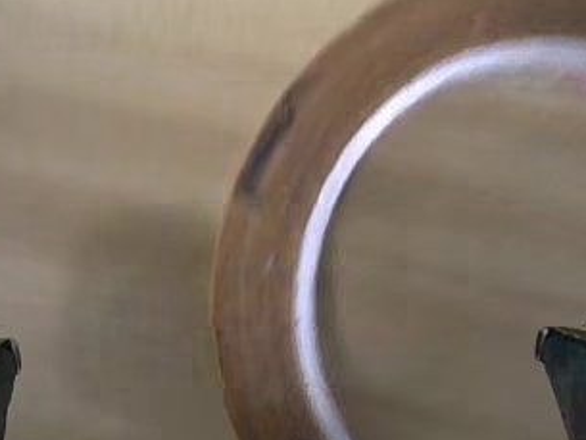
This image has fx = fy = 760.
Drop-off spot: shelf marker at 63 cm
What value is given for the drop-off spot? 63 cm
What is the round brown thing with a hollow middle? It looks like a roll of tape.
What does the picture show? A close view of a brown ring, probably a roll of tape, on a tan wood-like surface, with dark gripper tips at the lower left and right edges.
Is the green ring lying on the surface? The ring isn't green; it's brown with a white inner edge.
Please tell me the depth of the spot at x=521, y=145 as seen from the camera. Use meters. No need to be exact. About 0.14 metres.
